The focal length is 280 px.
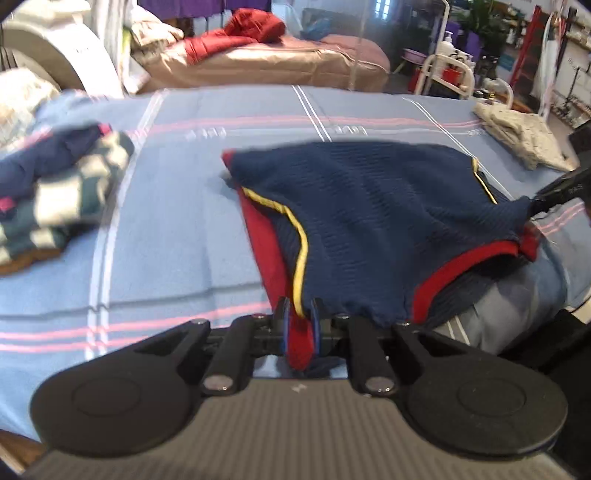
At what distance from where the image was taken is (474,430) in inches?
1.45

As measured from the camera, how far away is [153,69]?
932 mm

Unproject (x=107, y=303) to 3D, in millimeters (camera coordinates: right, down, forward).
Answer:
(-163, 58, 188)

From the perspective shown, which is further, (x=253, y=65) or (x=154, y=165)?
(x=253, y=65)

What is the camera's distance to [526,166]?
1.590 ft

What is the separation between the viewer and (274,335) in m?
0.094

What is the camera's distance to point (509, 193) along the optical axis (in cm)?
38.9

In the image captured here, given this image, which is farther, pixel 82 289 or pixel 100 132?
pixel 100 132

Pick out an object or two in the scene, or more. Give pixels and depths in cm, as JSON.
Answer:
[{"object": "crumpled dark red blanket", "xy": [251, 27], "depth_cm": 105.8}, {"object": "tan cover", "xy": [266, 66], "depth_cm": 106.1}]

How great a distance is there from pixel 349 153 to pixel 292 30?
9.406ft

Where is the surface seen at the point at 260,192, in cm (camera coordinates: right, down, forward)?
(-3.8, -4.4, 27.5)

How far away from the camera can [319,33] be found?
4.476ft

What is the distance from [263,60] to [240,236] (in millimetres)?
1115

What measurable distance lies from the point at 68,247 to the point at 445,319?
38.2 cm

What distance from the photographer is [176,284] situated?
21.5 cm

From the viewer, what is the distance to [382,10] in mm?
2629

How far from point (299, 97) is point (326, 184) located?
34.4 cm

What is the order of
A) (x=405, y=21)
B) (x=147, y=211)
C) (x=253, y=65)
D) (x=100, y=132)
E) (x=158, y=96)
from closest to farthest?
1. (x=147, y=211)
2. (x=100, y=132)
3. (x=158, y=96)
4. (x=253, y=65)
5. (x=405, y=21)
